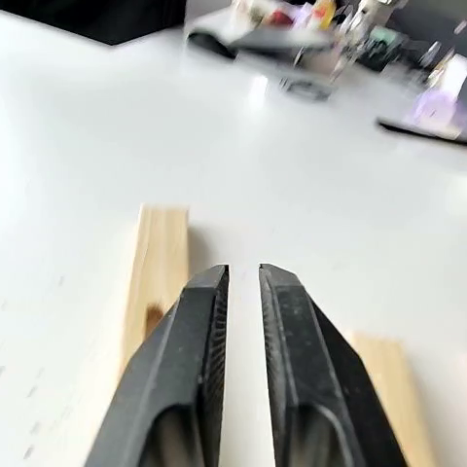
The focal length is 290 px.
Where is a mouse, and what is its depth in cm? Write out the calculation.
Position in the image: (202, 39)
Opposite edges: (190, 34), (236, 52)
Apparent size = sqrt((236 - 190)**2 + (52 - 34)**2) = 49 px
True size ~ 10.1 cm
Depth = focal length * true size / apparent size = 290 * 10.1 / 49 = 59.8 cm
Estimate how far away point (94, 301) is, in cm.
17.7
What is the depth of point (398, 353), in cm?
18.3
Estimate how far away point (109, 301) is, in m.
0.180
